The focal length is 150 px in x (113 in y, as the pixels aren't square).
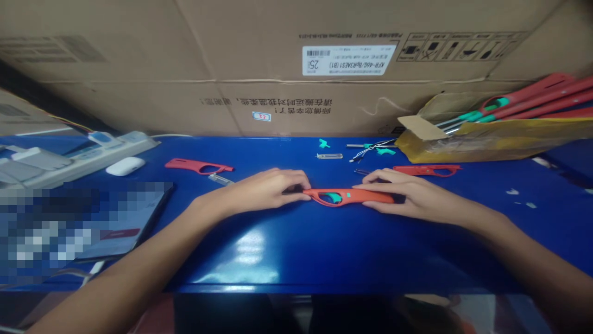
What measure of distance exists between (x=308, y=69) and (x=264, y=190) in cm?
28.2

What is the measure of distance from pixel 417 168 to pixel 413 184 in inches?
6.35

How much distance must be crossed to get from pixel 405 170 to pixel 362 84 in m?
0.249

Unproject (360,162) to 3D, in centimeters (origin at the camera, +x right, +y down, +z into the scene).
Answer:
(13.7, -1.3, 34.5)

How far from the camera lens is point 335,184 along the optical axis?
1.008 ft

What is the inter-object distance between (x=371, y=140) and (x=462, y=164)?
20.6 cm

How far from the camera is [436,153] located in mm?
313

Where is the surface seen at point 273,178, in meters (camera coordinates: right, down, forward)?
(-0.040, 0.022, 0.211)

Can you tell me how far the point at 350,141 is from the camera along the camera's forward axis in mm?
393

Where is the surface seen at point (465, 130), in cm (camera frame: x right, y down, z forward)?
(27.4, -8.0, 24.9)

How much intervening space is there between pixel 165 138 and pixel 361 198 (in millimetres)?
543

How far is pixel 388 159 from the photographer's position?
35.6 cm

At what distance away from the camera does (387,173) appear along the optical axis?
245 millimetres

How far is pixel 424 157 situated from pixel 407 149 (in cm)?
4.5

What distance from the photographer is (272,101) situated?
32.3 centimetres

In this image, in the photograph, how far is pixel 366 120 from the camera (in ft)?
1.194

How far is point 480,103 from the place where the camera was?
323 millimetres

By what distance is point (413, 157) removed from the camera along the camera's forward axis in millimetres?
342
